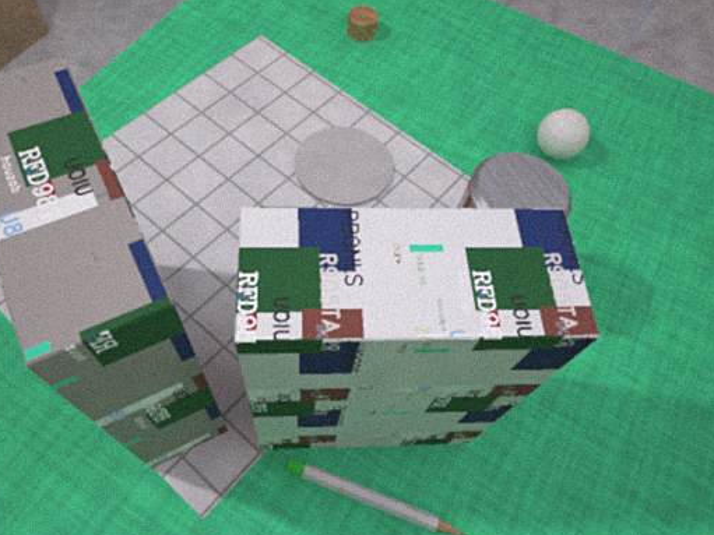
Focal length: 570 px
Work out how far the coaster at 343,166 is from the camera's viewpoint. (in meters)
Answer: approx. 0.508 meters
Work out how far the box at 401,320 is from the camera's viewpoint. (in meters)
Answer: approx. 0.225 meters
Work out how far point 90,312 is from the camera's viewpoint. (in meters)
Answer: approx. 0.208 meters
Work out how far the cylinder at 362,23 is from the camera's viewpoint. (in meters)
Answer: approx. 0.580 meters
